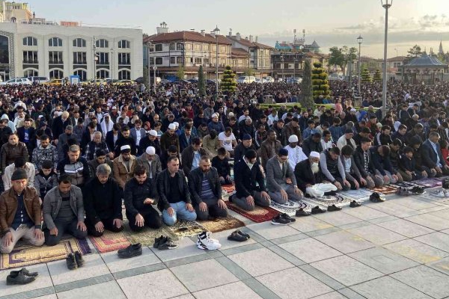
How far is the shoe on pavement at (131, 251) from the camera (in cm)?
644.9
